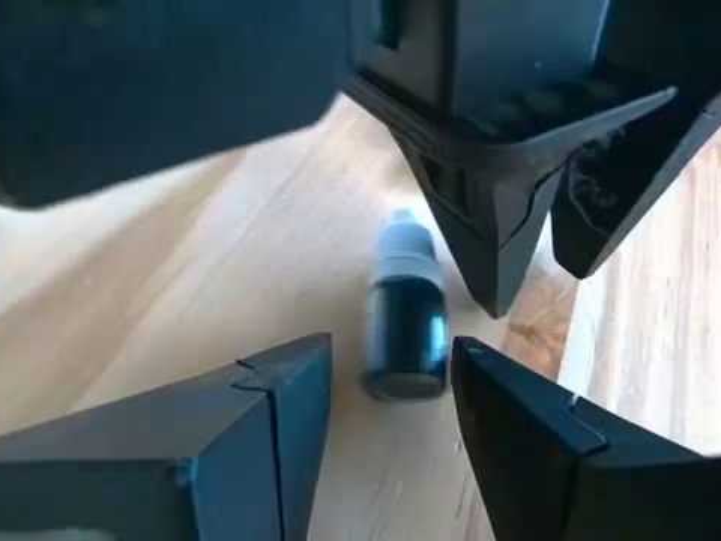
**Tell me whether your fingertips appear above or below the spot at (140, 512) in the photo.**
In the photo, the fingertips are above the spot at (140, 512).

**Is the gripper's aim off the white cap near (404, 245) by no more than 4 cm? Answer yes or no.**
yes

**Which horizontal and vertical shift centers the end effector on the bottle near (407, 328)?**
About 0.1 cm right and 1.0 cm up.

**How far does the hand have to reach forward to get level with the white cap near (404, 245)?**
1.5 cm in the pointing direction.

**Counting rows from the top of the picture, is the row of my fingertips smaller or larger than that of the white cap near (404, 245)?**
The row number is larger for the fingertips.

